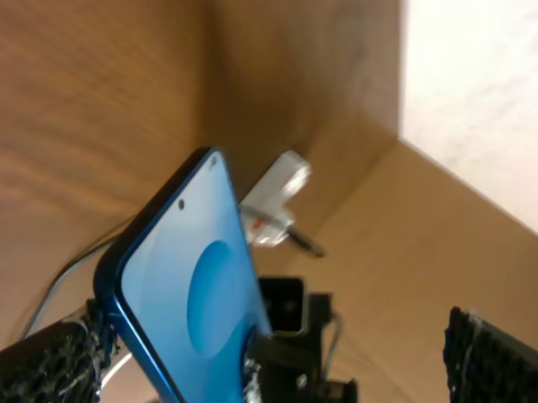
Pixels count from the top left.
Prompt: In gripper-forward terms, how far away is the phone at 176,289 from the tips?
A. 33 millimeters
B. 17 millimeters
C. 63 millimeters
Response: B

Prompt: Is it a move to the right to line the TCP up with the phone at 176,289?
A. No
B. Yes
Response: A

